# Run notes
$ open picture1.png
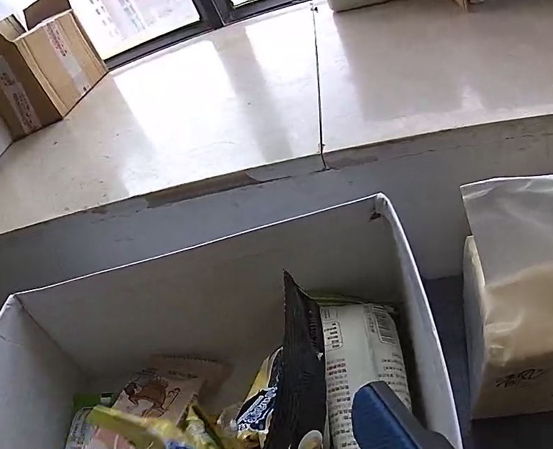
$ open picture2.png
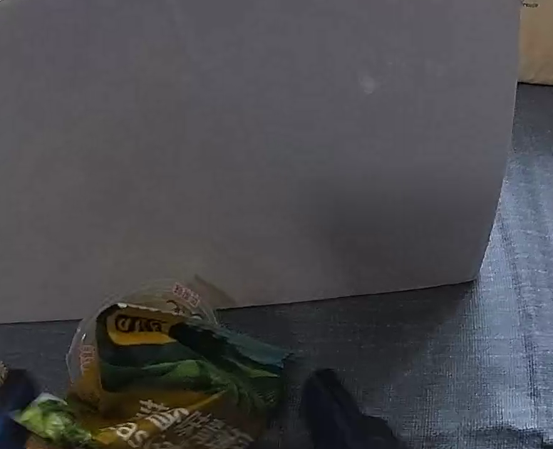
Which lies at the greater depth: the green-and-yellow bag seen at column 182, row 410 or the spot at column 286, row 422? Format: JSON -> {"estimate": "spot at column 286, row 422"}
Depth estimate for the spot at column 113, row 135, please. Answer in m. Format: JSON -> {"estimate_m": 0.090}
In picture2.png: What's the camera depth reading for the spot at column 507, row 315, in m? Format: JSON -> {"estimate_m": 0.128}
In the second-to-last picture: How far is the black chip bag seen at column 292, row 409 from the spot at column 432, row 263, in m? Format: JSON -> {"estimate_m": 0.210}
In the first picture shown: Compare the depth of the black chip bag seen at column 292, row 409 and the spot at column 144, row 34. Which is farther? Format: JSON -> {"estimate": "spot at column 144, row 34"}
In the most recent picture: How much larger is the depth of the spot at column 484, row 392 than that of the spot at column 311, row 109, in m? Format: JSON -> {"estimate_m": 0.028}
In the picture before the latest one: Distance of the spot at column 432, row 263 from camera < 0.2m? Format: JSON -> {"estimate": false}
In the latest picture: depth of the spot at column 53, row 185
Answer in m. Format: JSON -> {"estimate_m": 0.101}
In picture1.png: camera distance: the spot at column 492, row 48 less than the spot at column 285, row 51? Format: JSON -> {"estimate": true}
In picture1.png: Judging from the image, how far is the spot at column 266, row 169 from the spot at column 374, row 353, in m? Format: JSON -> {"estimate_m": 0.145}
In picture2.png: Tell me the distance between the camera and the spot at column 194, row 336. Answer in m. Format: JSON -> {"estimate_m": 0.097}
